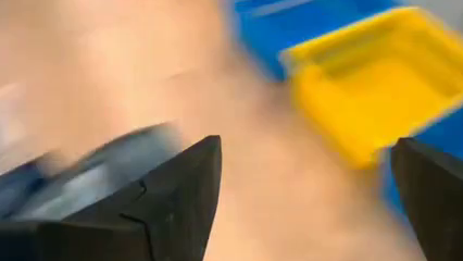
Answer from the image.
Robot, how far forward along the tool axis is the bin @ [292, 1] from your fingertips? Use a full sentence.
The bin @ [292, 1] lies ahead of the gripper tips, along the gripper axis, by 32.3 centimetres.
